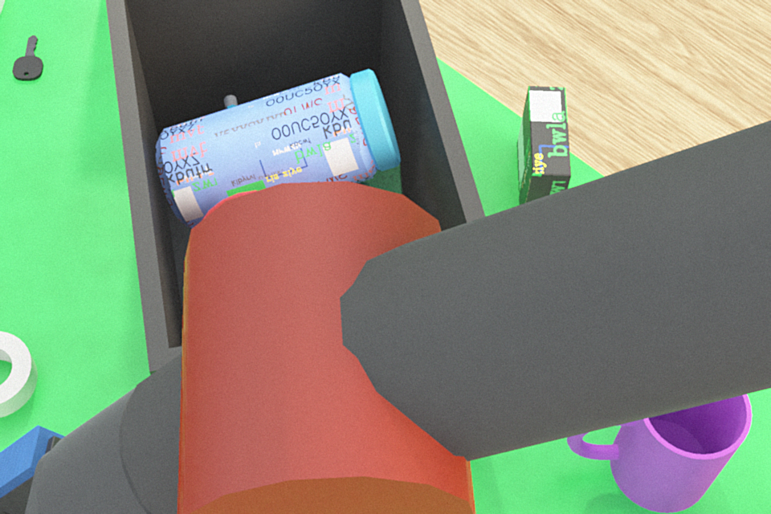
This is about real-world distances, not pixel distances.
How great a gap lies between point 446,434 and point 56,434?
0.868 ft

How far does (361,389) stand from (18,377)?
1.576 feet

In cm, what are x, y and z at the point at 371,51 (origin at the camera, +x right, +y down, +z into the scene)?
(-1.1, -15.5, 87.2)

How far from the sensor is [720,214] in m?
0.32

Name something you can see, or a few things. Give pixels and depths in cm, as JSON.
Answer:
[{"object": "jar", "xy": [278, 144], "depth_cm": 70.8}, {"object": "box", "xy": [543, 144], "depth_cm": 82.1}]

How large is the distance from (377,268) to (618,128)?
1696 mm

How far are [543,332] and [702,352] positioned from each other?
0.147ft

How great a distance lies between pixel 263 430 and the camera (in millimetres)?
352

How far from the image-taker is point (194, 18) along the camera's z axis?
803 millimetres

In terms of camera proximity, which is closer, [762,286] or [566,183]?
[762,286]

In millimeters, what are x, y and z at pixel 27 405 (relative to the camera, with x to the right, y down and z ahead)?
(-242, 101, 783)

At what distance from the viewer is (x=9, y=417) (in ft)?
2.55

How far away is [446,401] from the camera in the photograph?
0.35m

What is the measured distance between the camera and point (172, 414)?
1.335ft

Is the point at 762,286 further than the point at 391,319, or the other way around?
the point at 391,319

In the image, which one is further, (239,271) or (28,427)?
(28,427)

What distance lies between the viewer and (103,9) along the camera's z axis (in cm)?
97.3

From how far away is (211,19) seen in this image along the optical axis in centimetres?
80.8
